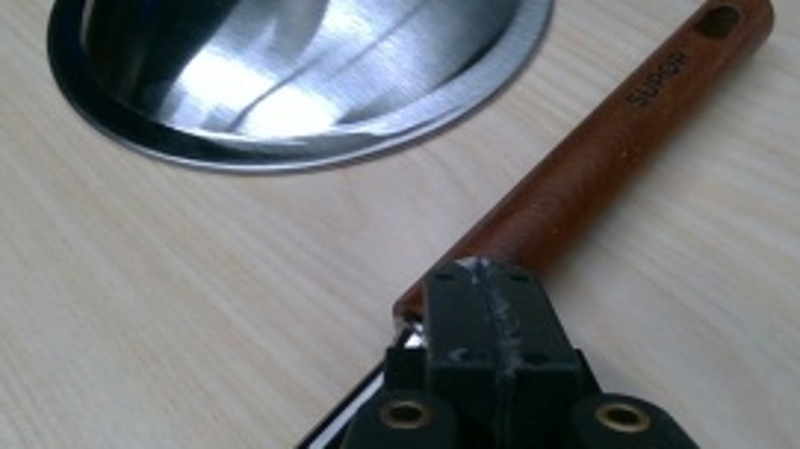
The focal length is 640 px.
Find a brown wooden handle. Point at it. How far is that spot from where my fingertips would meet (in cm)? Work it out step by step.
Where the fingertips would meet: pixel (463, 300), depth ≈ 11.2 cm
Brown wooden handle: pixel (532, 225), depth ≈ 11.0 cm
Ahead = object depth - fingertip depth = 11.0 - 11.2 = -0.2 cm
Right of the fingertips ≈ 1.2 cm
Down from the fingertips ≈ -1.3 cm
Total distance = sqrt(ahead^2 + right^2 + down^2) = sqrt((-0.2)^2 + 1.2^2 + (-1.3)^2) = 1.8 cm
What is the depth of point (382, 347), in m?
0.13
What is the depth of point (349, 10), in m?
0.18
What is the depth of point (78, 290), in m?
0.14
